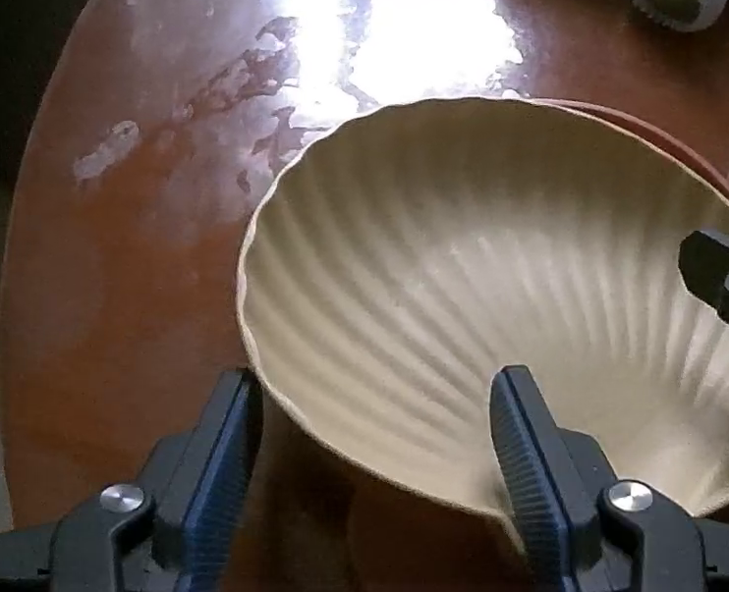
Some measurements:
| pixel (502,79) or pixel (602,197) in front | pixel (602,197) |
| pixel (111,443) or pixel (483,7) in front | pixel (111,443) |
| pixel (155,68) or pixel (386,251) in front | pixel (386,251) |
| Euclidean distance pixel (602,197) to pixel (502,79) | 8.9 cm |
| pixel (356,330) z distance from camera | 15.0 cm |
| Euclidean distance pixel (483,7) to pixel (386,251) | 17.4 cm |
